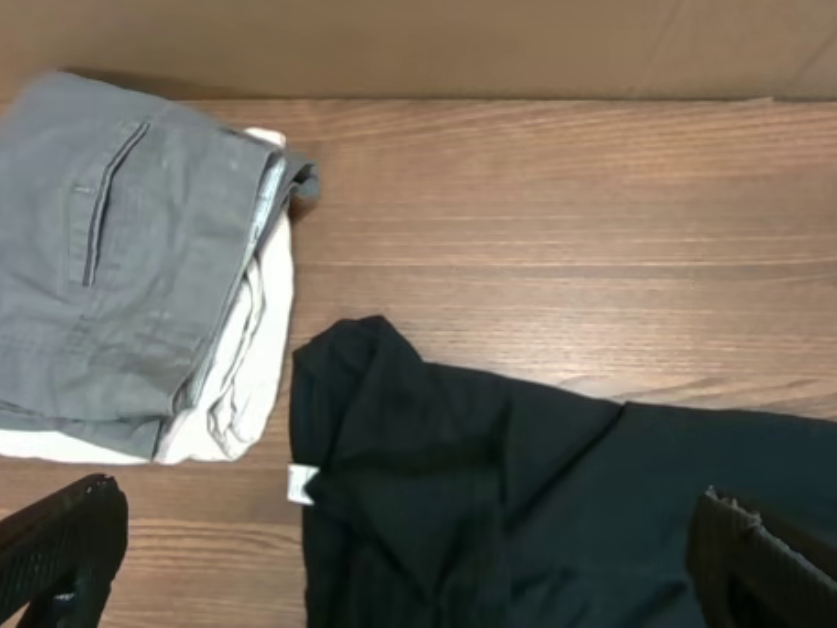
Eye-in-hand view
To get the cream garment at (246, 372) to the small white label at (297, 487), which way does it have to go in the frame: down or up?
Down
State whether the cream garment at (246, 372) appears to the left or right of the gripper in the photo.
Left
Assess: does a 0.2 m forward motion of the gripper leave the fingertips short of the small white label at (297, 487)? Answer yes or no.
Yes
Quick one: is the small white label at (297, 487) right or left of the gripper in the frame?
Left
